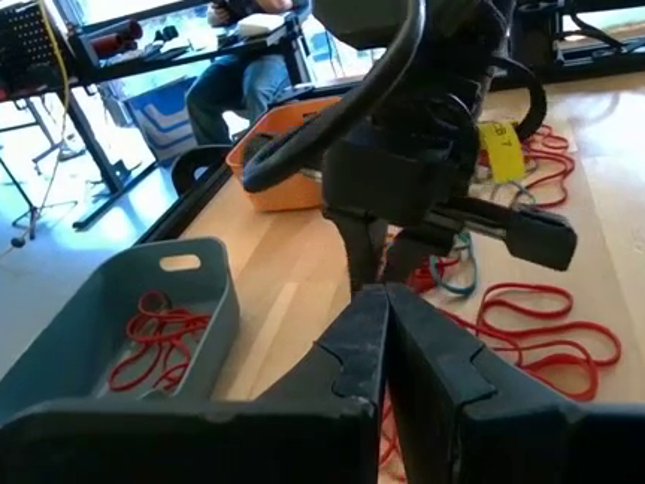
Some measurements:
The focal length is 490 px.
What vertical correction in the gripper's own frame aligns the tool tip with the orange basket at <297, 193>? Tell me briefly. Move 0.078 m down.
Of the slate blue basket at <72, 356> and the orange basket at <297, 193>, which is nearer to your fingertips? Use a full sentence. Of the slate blue basket at <72, 356> and the orange basket at <297, 193>, the one closer to the gripper's fingertips is the slate blue basket.
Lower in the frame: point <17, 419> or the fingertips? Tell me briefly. Point <17, 419> is lower in the frame.
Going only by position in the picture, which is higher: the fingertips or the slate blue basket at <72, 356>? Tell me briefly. In the picture, the fingertips appear higher than the slate blue basket at <72, 356>.
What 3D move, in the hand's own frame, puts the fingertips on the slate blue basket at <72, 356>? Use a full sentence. It's 0.191 m to the left, 0.139 m down and 0.172 m forward in the gripper's frame.
